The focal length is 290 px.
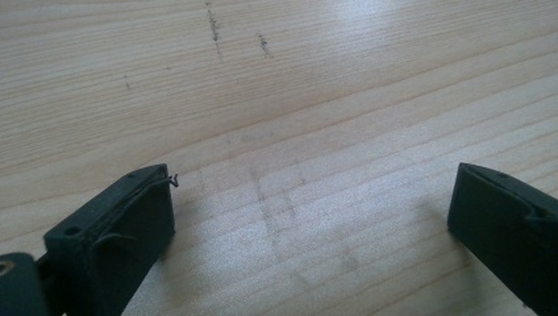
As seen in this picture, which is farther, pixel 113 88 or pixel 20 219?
pixel 113 88

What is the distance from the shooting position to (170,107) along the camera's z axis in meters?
0.119

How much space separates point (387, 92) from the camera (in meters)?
0.121

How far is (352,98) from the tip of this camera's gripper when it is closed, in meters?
0.040

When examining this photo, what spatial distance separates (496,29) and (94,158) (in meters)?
0.190

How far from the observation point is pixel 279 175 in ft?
0.345

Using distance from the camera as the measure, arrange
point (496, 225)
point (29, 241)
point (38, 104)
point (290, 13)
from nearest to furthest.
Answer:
1. point (496, 225)
2. point (29, 241)
3. point (38, 104)
4. point (290, 13)

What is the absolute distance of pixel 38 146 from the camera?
0.112 m

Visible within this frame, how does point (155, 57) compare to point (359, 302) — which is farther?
point (155, 57)

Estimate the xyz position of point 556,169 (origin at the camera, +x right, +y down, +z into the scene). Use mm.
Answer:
(103, 4, 106)

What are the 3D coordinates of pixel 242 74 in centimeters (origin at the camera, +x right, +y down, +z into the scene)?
(-1.6, -3.7, 12.6)

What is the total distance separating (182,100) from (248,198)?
5.2cm

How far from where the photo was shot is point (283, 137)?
0.112 meters

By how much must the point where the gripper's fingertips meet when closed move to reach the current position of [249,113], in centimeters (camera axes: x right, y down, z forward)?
(-2.2, -2.6, 0.4)

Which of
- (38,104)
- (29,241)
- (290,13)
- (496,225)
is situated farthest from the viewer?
(290,13)

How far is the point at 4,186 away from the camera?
105 millimetres

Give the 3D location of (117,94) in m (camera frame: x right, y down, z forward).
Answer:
(-0.069, -0.028, 0.122)

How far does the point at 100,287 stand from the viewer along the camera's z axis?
2.26 inches

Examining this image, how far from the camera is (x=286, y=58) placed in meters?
0.130

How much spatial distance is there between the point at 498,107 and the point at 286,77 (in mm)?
90

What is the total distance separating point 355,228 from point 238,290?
4.3cm

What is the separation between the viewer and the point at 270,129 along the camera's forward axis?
114 mm

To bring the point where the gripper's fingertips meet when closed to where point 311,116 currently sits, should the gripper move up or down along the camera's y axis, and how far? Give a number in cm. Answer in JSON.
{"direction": "up", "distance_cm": 2.4}

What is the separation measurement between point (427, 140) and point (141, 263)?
106 mm

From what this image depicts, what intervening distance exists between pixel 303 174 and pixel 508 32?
12.5 centimetres

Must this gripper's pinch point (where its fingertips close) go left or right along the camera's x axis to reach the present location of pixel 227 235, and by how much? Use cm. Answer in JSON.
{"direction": "left", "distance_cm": 2.7}

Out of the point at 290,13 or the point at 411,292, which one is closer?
the point at 411,292
